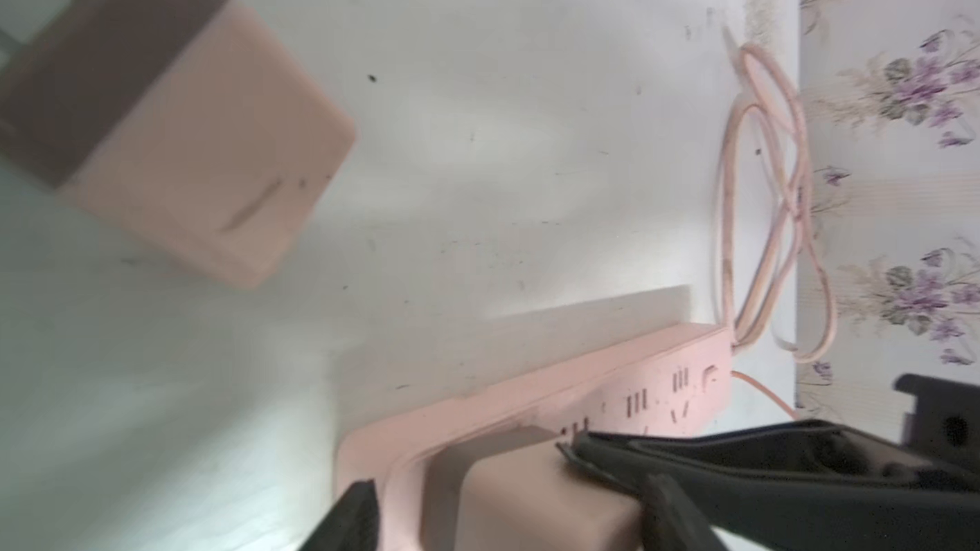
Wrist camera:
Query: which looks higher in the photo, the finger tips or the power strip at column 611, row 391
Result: the power strip at column 611, row 391
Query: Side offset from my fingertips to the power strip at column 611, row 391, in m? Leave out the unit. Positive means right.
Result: +0.035
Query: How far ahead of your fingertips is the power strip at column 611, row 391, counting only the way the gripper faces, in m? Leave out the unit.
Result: 0.065
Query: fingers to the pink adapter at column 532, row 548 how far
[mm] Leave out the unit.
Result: 10
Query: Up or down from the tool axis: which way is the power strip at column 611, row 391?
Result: down
